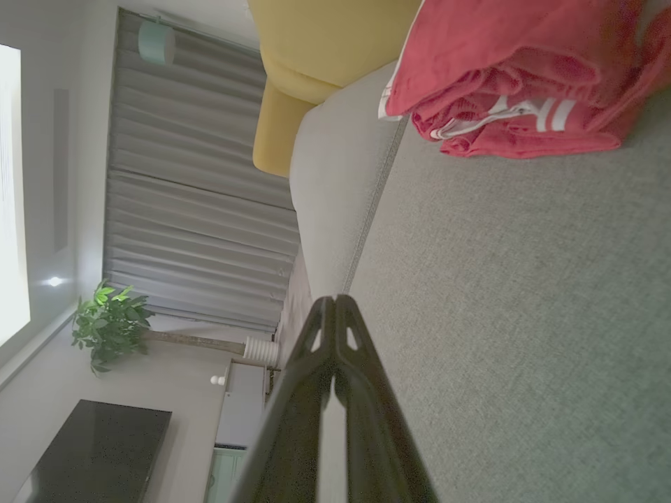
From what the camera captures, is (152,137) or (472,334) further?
(152,137)

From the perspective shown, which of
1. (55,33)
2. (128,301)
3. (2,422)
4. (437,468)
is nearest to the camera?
(437,468)

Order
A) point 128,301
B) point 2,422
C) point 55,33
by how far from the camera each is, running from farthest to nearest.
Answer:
point 128,301, point 55,33, point 2,422

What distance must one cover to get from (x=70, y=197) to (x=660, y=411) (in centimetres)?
405.4

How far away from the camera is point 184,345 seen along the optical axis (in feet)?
11.540

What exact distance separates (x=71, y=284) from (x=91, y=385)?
1202mm

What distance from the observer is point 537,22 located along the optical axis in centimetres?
10.7

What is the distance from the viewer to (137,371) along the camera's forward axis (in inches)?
119.67

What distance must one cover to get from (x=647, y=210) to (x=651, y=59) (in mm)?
50

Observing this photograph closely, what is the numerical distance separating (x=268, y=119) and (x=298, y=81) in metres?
1.083

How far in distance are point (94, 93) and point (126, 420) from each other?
2772 mm

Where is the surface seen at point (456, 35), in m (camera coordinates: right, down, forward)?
(0.051, -0.091, 0.152)

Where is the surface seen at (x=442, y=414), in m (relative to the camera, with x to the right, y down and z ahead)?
(0.062, 0.095, 0.195)

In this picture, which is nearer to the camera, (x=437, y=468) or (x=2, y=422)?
(x=437, y=468)

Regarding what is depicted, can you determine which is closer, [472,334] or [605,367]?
[605,367]

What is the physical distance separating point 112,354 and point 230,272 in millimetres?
1413

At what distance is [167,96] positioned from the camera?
3.302 metres

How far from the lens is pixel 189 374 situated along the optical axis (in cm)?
318.6

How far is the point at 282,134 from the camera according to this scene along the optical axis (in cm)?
271.4

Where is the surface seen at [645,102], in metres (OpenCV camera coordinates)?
(0.121, -0.058, 0.136)

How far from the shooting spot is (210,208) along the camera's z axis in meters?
3.681

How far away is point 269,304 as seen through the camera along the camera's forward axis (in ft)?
13.502

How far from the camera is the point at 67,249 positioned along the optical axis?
3.267 metres
